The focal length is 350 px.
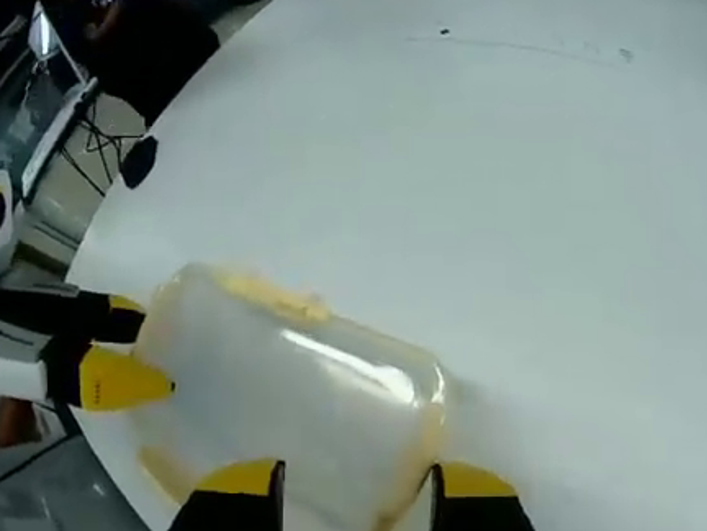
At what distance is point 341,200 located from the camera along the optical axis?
0.869 feet

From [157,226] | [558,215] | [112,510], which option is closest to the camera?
[558,215]

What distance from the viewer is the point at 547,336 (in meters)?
0.17

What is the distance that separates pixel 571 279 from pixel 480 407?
93mm

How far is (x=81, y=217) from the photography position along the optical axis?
1.42 m

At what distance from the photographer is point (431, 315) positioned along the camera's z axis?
0.20 meters

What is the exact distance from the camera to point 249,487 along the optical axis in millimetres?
76

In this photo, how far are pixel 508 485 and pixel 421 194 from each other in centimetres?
19.9

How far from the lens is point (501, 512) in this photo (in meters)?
0.06

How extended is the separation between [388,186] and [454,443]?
18.2 centimetres

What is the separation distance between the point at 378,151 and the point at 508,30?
0.774ft

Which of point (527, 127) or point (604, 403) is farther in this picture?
point (527, 127)

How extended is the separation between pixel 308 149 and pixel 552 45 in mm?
286

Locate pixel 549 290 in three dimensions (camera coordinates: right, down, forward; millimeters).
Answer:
(115, 13, 179)

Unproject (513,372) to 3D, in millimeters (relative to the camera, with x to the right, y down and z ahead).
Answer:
(88, 57, 168)

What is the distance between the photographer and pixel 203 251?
0.996 feet

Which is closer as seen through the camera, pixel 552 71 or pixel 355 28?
pixel 552 71

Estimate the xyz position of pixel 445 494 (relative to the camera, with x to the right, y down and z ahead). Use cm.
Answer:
(2.5, 6.1, 7.6)

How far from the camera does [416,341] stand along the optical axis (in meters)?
0.20

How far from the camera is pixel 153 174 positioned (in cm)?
42.9

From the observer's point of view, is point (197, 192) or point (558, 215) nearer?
point (558, 215)

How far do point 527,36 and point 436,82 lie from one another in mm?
137

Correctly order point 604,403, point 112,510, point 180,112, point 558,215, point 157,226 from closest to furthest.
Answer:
point 604,403 → point 558,215 → point 112,510 → point 157,226 → point 180,112
